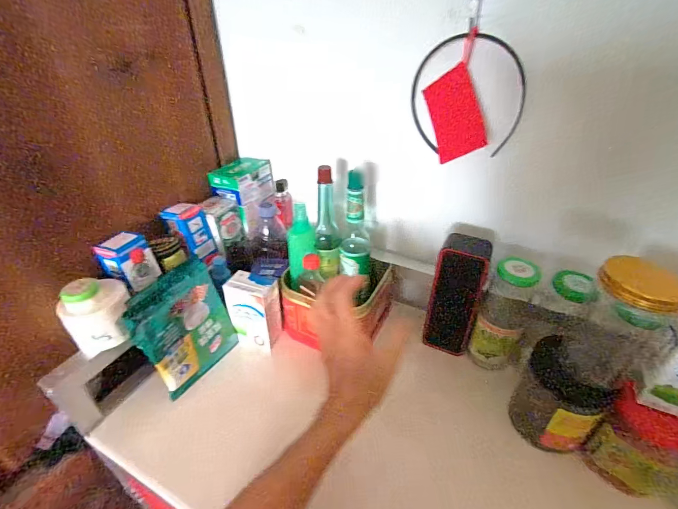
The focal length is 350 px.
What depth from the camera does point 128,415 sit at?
47.9 cm

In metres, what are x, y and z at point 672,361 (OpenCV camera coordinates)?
(0.298, 0.096, 0.311)

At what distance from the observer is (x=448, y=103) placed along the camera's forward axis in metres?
0.40

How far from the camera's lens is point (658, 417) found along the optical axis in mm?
335

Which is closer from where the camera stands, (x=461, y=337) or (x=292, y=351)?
(x=461, y=337)

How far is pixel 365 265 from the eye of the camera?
1.742 ft

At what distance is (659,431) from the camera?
0.34 meters

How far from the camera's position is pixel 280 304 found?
1.726 feet

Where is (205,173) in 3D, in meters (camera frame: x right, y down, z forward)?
(-0.218, -0.132, 0.570)

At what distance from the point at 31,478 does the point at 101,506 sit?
0.13 metres

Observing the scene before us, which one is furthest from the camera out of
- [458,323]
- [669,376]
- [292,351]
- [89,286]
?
[292,351]

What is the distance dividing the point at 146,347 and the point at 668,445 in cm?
55.9

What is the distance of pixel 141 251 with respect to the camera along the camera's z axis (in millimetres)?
445

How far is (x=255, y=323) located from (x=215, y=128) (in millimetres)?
318

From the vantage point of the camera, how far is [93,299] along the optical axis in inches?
15.71

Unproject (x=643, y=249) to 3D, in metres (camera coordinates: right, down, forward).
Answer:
(0.372, -0.006, 0.425)

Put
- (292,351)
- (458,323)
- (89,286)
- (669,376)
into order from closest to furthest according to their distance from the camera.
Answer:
(669,376)
(89,286)
(458,323)
(292,351)

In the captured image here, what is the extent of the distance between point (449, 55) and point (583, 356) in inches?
14.07

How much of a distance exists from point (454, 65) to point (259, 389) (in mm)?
522

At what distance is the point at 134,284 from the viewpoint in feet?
1.44

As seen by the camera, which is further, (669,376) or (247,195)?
(247,195)

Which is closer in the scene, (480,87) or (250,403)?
(480,87)

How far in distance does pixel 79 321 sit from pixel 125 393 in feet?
0.45
